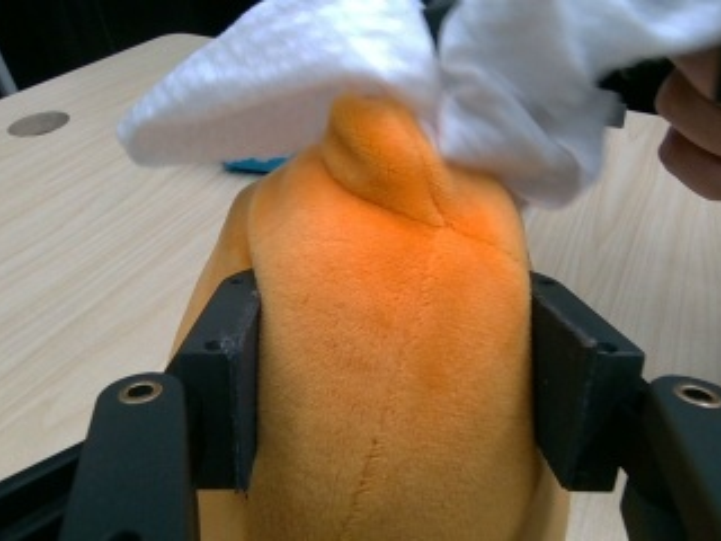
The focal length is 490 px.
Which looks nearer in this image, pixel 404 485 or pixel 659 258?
pixel 404 485

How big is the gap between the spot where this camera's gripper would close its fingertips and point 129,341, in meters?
0.171

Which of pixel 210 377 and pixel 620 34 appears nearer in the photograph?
pixel 210 377

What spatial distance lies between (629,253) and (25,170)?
41.7 cm

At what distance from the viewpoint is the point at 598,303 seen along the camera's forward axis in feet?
0.834

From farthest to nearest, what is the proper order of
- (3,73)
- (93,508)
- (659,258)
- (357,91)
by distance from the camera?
(3,73)
(659,258)
(357,91)
(93,508)

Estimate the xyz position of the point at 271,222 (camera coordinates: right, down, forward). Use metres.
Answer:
(-0.018, -0.009, 0.095)

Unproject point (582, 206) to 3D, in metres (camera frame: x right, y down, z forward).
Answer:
(0.141, -0.041, 0.317)

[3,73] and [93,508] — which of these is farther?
[3,73]

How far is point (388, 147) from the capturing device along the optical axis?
0.088 metres

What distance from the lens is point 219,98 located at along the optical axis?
9.1 cm

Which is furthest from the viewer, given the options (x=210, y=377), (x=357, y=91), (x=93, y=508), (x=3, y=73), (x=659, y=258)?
(x=3, y=73)

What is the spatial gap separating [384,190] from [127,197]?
29.2cm

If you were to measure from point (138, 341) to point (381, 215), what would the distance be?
18.9cm

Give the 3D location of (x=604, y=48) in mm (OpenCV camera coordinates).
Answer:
(47, -43, 96)

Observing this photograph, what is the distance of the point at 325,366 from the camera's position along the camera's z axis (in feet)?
0.265

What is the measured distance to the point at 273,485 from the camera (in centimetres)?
8.0

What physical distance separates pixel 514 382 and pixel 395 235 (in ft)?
0.106

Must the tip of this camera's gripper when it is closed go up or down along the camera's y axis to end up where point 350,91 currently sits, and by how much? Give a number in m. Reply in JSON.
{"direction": "up", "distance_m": 0.041}

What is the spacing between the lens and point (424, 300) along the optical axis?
0.084m

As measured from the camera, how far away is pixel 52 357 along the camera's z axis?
22.7 centimetres

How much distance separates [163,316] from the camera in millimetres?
247

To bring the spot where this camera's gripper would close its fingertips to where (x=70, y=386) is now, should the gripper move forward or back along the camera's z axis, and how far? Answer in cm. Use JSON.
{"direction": "forward", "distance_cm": 10.1}

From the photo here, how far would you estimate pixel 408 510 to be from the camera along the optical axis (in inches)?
3.02

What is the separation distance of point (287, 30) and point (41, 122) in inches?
17.00

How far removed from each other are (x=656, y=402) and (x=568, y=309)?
22mm

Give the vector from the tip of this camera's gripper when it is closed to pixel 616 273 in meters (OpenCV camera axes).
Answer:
(0.134, -0.006, 0.157)
